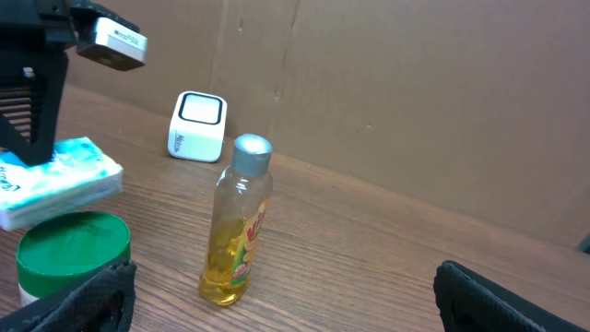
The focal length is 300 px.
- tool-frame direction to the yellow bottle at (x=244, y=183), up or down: Down.
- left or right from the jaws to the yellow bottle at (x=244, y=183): Left.
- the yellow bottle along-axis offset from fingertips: 14.0 cm.
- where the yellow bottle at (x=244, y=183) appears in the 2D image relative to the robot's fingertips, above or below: Above.
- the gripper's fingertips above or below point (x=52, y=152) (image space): Below.
